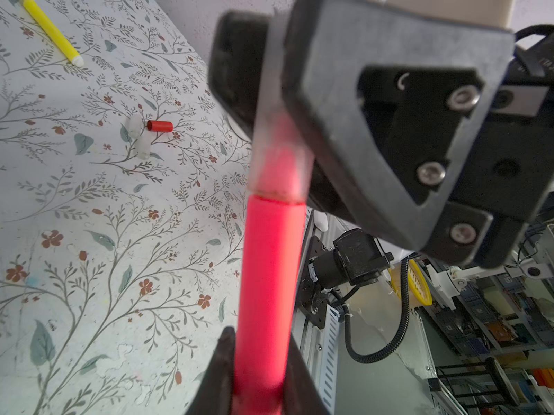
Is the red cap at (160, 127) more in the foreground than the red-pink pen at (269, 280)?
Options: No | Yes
No

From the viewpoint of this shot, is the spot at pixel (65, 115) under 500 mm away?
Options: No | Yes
Yes

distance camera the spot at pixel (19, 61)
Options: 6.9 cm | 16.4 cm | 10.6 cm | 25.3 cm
25.3 cm

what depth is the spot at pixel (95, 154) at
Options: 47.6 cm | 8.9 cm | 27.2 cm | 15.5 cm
27.2 cm

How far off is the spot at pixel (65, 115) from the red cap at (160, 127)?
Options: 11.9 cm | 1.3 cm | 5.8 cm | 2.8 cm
11.9 cm

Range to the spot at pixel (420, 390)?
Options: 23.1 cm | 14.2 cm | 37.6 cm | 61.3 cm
61.3 cm

